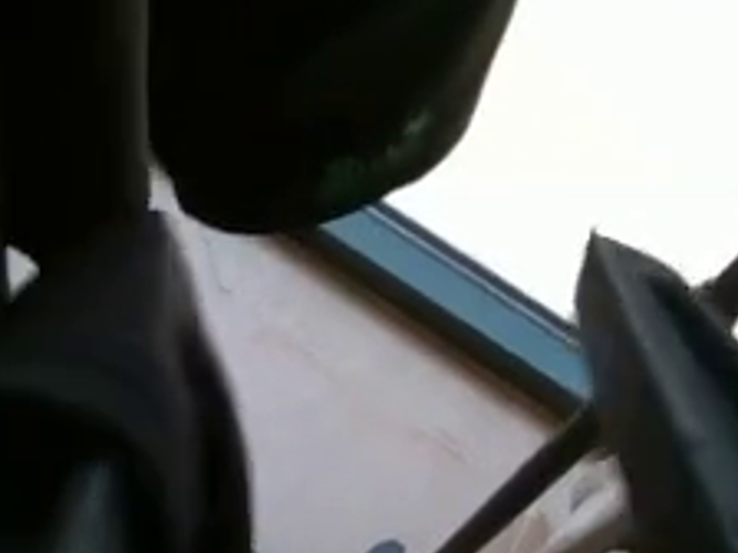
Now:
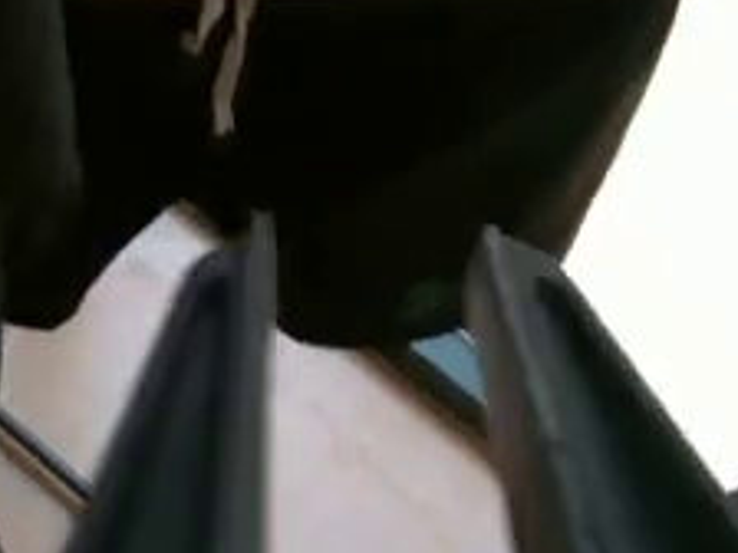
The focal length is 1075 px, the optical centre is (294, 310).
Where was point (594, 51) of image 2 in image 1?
out of view
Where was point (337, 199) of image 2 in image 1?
[249, 86]
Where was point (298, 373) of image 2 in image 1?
[209, 260]
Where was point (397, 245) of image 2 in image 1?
[310, 126]
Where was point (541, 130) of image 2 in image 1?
[441, 1]
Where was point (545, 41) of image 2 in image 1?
out of view
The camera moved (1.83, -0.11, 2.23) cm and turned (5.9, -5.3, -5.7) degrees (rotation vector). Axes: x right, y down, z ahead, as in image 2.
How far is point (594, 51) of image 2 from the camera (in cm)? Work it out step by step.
In image 1: out of view, so can't triangulate
Depth by eye ≈ 60.3 cm
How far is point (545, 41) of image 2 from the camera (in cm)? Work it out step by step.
In image 1: out of view, so can't triangulate
Depth by eye ≈ 59.6 cm
